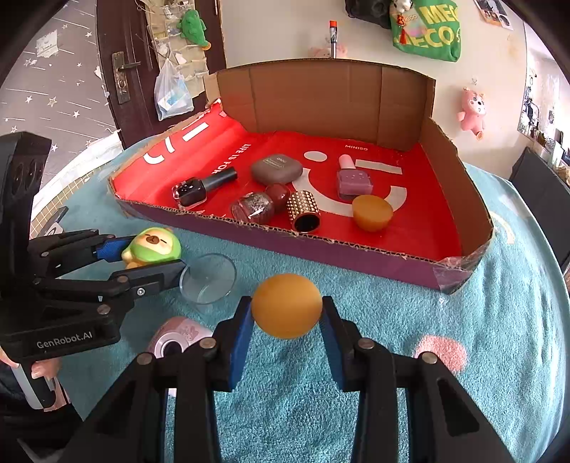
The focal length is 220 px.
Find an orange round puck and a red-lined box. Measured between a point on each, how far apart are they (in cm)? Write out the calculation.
Orange round puck: at (286, 305), depth: about 11.0 cm
Red-lined box: at (356, 253), depth: about 12.6 cm
Gap in the image plane: about 5.0 cm
Depth gap = 12.6 - 11.0 = 1.6 cm
Straight-line distance = sqrt(gap in the image plane^2 + depth gap^2) = sqrt(5.0^2 + 1.6^2) = 5.2 cm
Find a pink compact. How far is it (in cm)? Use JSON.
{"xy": [175, 340], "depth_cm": 10.7}
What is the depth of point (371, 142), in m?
0.302
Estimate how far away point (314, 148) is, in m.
0.299
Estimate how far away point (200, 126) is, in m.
0.306
